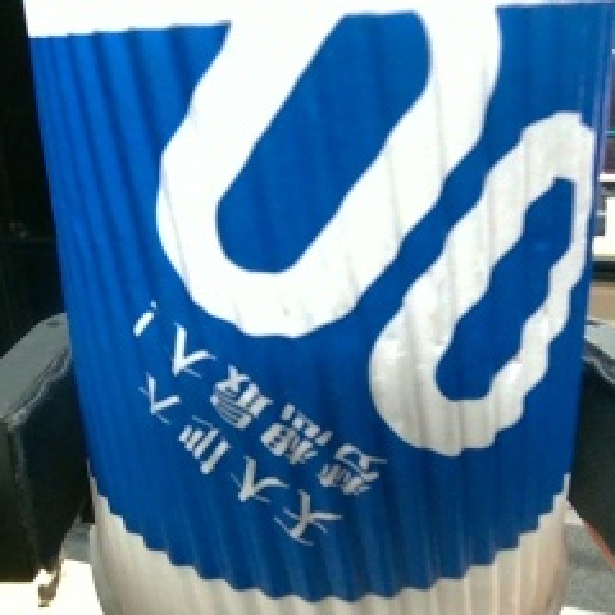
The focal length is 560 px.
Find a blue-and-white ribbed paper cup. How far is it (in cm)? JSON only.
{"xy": [311, 319], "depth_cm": 5.1}
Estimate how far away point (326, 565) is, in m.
0.059
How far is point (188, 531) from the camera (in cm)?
6.1
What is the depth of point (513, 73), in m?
0.046
